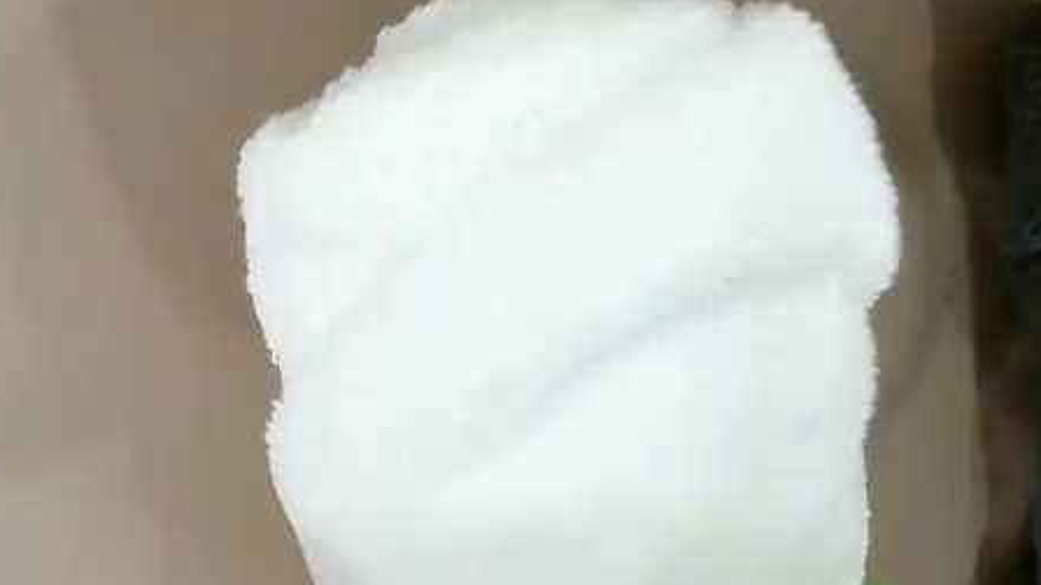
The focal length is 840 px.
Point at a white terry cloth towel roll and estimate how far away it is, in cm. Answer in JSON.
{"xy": [571, 243], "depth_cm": 7.6}
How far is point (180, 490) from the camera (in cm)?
15.0
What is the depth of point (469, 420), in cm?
7.9
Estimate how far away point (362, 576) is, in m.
0.087
